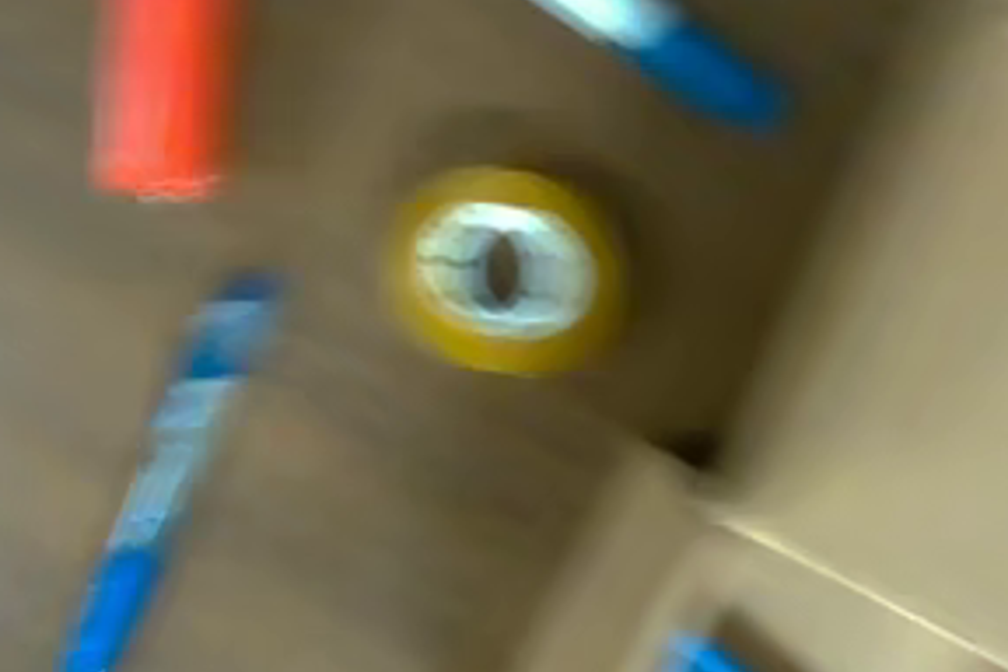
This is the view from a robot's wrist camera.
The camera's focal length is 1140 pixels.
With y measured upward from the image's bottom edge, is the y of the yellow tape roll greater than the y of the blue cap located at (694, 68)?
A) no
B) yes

A

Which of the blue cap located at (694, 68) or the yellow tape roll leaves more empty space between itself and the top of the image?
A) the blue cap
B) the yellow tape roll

B

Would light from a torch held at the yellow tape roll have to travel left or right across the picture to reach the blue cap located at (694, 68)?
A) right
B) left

A

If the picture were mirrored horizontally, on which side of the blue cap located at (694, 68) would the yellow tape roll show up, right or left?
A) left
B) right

B

